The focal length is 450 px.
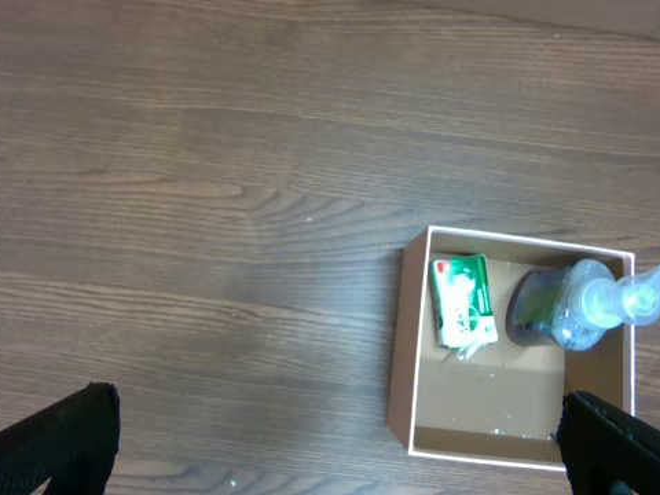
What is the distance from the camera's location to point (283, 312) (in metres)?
0.460

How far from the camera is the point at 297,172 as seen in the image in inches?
19.18

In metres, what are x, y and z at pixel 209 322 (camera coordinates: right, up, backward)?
(-0.121, -0.076, -0.455)

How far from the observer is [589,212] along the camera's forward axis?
49.2 cm

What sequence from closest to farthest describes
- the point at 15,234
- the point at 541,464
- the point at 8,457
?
the point at 8,457, the point at 541,464, the point at 15,234

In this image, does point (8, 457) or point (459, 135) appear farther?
point (459, 135)

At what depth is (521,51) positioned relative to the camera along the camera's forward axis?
0.525 meters

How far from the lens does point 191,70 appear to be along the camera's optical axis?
50.4cm

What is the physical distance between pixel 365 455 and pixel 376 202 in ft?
0.848

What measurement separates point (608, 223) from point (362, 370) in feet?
1.056

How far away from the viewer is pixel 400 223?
481mm

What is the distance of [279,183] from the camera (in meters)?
0.484

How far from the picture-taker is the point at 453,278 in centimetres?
44.2

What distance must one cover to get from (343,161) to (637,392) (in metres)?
0.399

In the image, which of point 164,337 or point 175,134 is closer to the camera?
point 164,337

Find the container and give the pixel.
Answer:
(414, 411)

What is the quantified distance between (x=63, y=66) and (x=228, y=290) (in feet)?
1.025

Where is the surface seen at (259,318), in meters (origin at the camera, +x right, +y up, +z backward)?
(-0.072, -0.072, -0.458)
